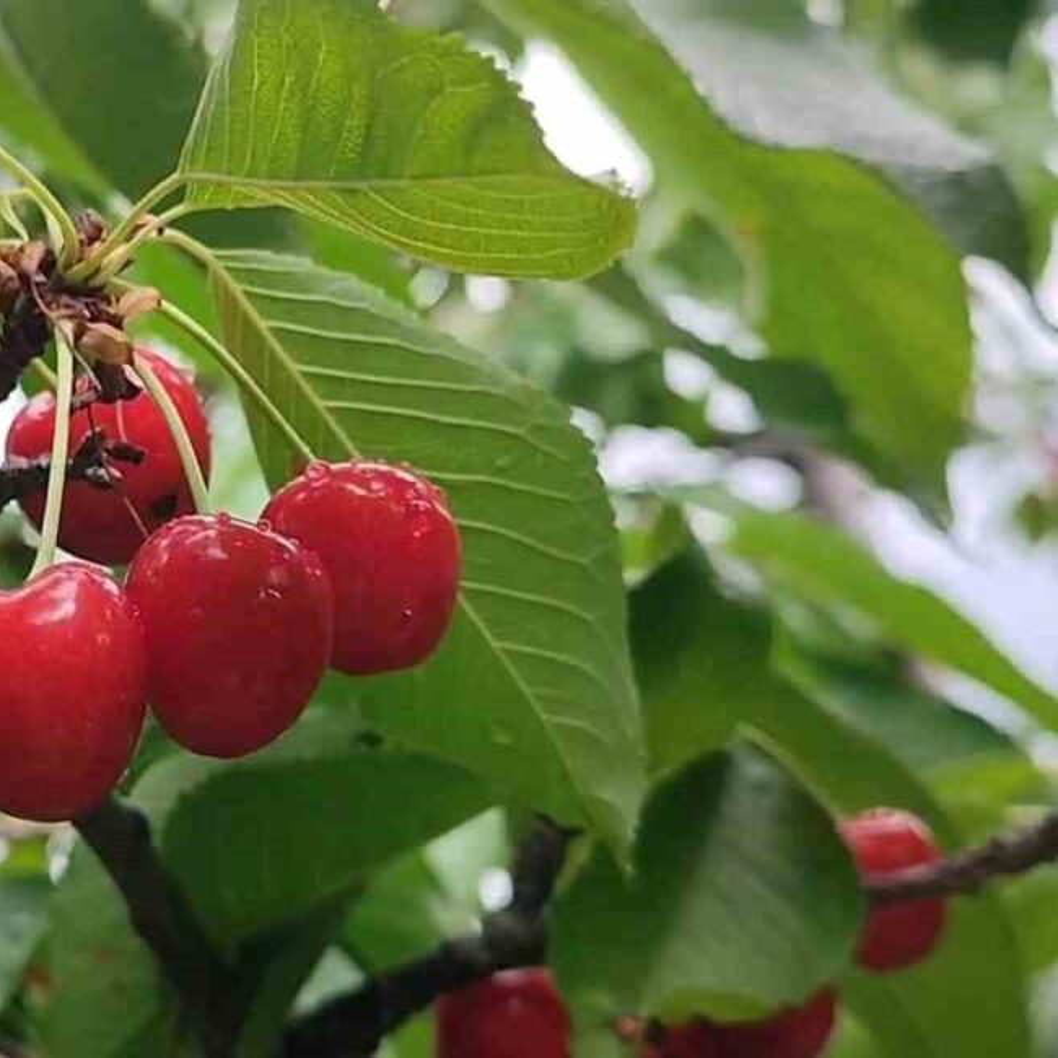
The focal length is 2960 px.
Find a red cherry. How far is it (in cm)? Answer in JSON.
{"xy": [36, 692], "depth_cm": 26.5}
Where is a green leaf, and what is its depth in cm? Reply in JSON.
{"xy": [507, 516], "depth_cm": 32.9}
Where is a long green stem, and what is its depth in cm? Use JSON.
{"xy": [57, 458], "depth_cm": 28.3}
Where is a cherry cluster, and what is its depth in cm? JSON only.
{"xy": [176, 606], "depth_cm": 27.7}
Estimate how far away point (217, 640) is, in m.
0.28
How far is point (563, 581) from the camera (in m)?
0.33
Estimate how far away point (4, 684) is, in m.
0.27
